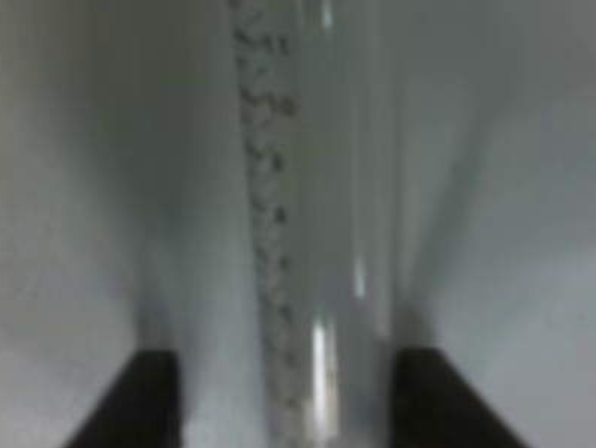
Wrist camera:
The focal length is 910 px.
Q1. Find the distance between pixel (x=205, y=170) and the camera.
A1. 112 millimeters

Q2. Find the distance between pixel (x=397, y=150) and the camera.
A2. 112 millimeters

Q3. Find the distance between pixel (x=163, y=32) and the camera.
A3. 104 millimeters

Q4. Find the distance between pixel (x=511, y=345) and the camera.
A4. 126 millimeters

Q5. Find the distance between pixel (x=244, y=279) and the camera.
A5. 120 millimeters

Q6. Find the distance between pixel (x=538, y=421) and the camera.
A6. 132 millimeters

